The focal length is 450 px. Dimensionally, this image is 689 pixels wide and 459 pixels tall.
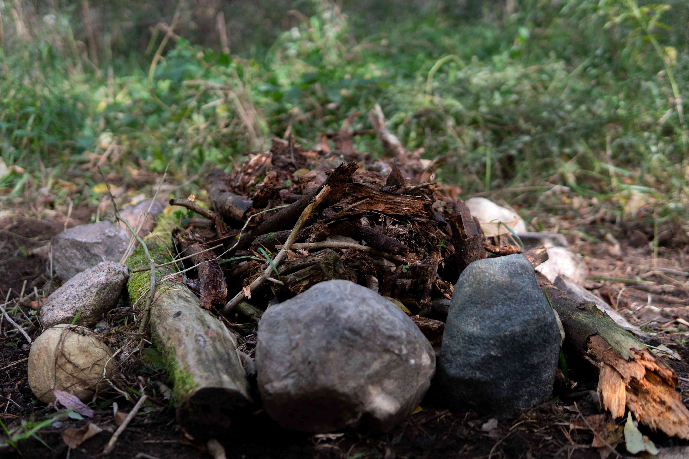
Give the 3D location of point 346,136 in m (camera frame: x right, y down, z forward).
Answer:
(0.02, -0.87, 4.19)

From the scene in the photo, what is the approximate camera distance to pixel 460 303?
1920mm

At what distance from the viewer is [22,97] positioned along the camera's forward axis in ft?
14.8

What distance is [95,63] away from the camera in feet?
22.7

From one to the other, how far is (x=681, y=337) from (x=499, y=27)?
628cm

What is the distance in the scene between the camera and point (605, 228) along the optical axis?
13.3ft

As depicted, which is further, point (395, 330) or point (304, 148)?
point (304, 148)

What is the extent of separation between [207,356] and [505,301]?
1215 millimetres

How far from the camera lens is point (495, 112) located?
4934mm

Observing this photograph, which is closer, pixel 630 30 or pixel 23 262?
pixel 23 262

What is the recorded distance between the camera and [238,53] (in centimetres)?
790

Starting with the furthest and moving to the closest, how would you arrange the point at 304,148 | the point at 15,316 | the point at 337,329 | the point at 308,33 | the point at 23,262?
the point at 308,33, the point at 304,148, the point at 23,262, the point at 15,316, the point at 337,329

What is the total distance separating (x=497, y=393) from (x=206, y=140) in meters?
4.12

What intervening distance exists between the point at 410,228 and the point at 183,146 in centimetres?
339

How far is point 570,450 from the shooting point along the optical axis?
1627 millimetres

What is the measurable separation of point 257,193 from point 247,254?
365 mm

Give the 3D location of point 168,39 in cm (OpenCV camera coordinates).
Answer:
(-329, -354, 834)

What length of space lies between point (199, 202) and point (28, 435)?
238cm

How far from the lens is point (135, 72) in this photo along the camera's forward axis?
6.66 metres

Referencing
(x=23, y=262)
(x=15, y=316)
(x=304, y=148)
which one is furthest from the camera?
(x=304, y=148)

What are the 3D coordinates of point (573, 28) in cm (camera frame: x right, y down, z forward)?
(291, -256, 567)

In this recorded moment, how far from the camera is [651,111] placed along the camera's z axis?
4.30 m
